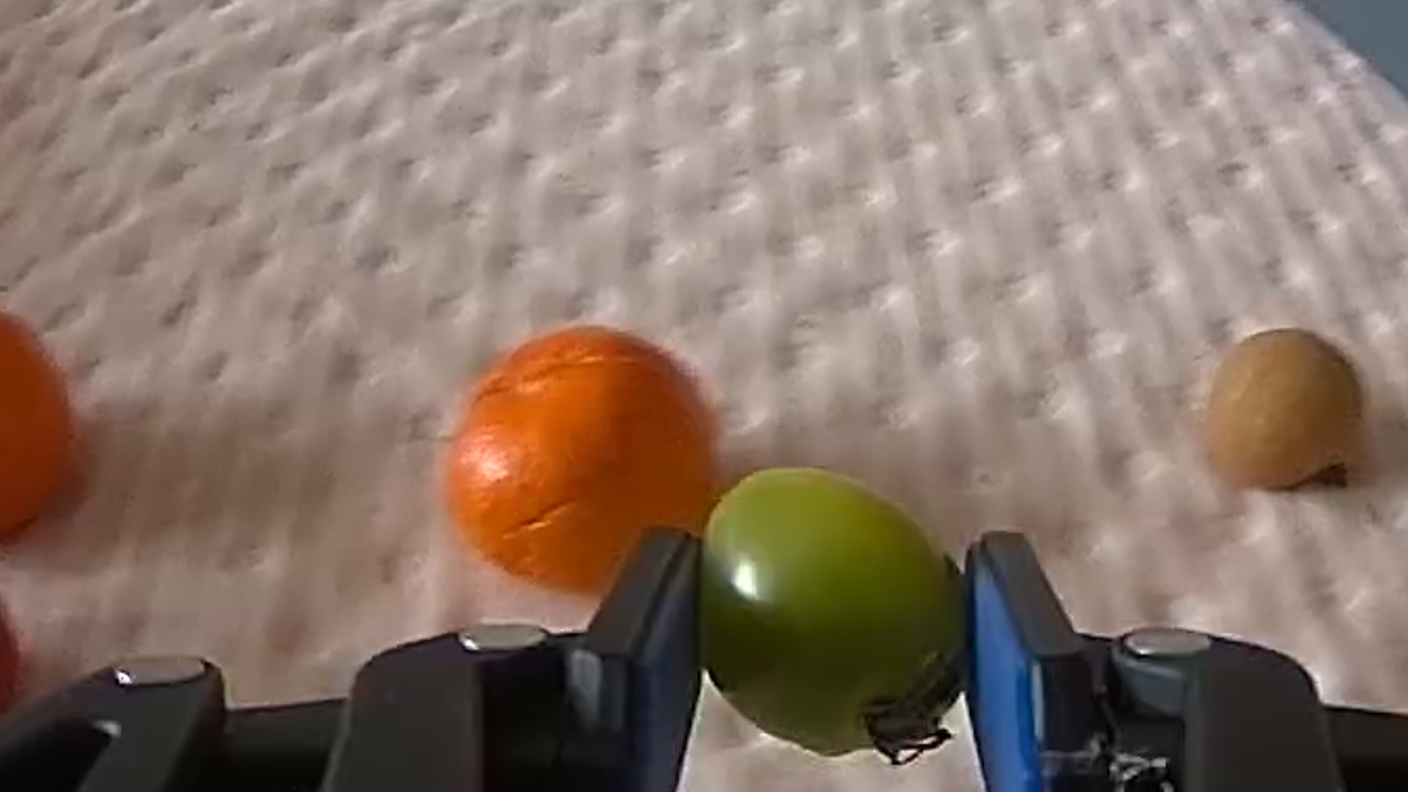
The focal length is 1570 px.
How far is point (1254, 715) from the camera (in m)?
0.095
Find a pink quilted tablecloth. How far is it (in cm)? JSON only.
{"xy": [466, 67], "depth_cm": 34.1}
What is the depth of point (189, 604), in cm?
21.6
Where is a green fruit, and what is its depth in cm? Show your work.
Location: (832, 611)
Edge pixels: (823, 755), (840, 477)
Size in the image = √((840 − 823)² + (755 − 477)²) = 279 px
True size ≈ 2.7 cm
Depth = focal length × true size / size in the image = 1570 × 2.7 / 279 = 15.2 cm
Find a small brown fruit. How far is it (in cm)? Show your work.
Location: (1285, 406)
Edge pixels: (1282, 329), (1282, 492)
Size in the image = 492 − 329 = 163 px
True size ≈ 2.5 cm
Depth = focal length × true size / size in the image = 1570 × 2.5 / 163 = 24.1 cm
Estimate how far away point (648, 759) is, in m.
0.110
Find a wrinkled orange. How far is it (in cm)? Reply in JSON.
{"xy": [585, 454], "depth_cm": 20.8}
